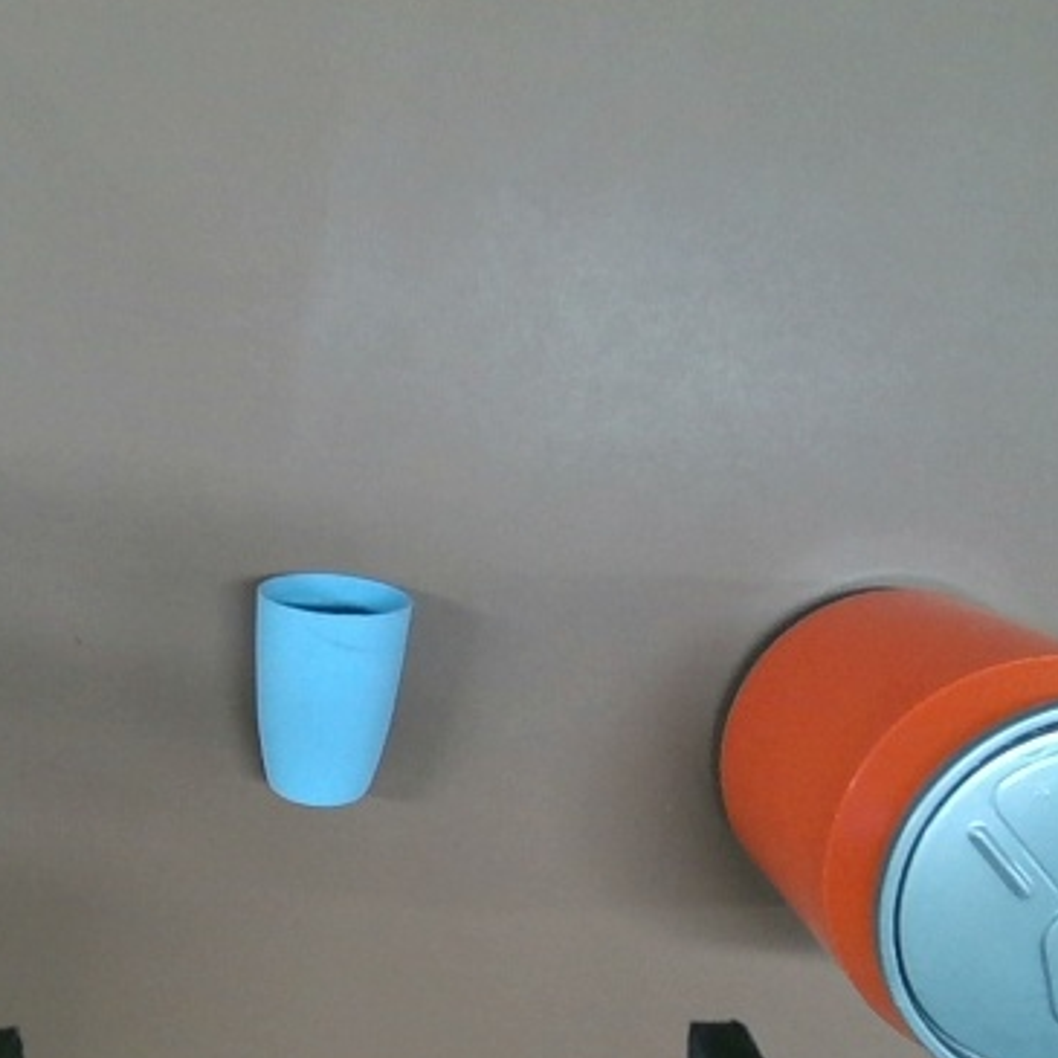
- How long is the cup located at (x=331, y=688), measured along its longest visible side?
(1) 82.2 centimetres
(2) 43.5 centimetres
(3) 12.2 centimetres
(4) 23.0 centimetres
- (3)
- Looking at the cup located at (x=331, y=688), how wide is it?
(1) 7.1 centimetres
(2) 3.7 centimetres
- (1)
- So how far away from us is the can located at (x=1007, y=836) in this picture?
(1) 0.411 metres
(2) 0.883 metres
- (1)
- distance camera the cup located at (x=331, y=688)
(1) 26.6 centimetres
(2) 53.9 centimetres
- (2)
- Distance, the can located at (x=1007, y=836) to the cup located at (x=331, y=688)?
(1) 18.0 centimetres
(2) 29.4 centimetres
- (2)
